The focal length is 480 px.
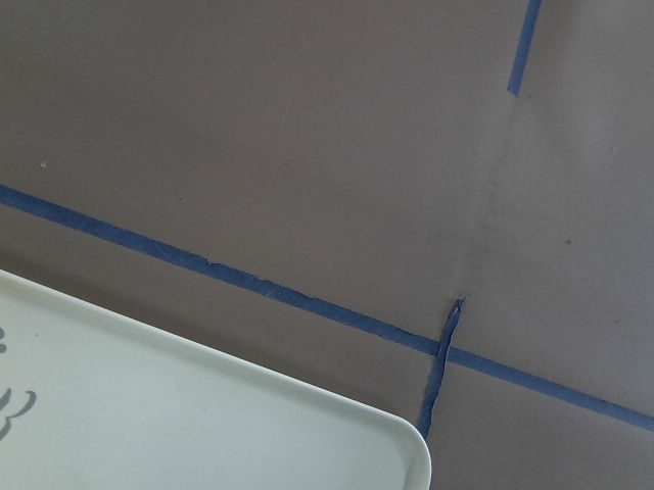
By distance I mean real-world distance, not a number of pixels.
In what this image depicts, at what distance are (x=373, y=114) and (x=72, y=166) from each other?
19.7 centimetres

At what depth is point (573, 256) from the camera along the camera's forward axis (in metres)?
0.36

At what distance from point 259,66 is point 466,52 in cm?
16.1

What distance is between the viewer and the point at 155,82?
30.0cm

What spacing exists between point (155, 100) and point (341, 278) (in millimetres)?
163

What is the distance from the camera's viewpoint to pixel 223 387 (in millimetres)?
283

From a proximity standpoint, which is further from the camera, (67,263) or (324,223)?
(324,223)

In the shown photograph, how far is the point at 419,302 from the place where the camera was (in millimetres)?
325

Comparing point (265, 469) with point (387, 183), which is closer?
point (265, 469)

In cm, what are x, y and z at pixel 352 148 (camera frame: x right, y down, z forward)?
(1.7, -6.8, 32.8)

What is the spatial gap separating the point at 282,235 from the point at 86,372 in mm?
138

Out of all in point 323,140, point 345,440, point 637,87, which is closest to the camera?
point 345,440

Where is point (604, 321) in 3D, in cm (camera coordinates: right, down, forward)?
(21.1, 5.6, 36.2)

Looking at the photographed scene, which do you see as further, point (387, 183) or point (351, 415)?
point (387, 183)

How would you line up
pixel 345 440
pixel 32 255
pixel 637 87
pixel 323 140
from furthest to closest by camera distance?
1. pixel 637 87
2. pixel 323 140
3. pixel 345 440
4. pixel 32 255

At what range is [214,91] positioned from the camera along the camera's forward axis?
30.9 centimetres

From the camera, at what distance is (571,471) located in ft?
1.11

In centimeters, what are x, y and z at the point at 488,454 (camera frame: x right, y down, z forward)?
(11.0, 14.1, 32.3)

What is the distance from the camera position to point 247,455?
0.28 meters

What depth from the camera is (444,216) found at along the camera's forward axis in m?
0.34

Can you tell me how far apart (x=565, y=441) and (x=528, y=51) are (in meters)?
0.30

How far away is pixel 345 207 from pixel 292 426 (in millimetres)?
144

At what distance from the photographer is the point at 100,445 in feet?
0.86
